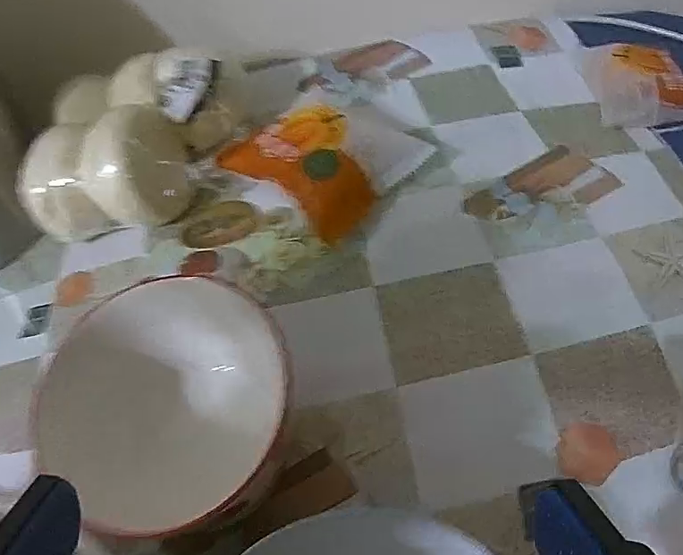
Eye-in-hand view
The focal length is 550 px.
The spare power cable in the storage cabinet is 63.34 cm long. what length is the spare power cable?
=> 63.34 cm
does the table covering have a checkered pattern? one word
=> Yes
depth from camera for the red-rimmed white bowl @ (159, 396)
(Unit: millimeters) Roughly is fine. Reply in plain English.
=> Somewhere near 261 mm.
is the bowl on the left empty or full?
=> empty
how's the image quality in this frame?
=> It's soft and a bit blurry, with fine detail smeared.
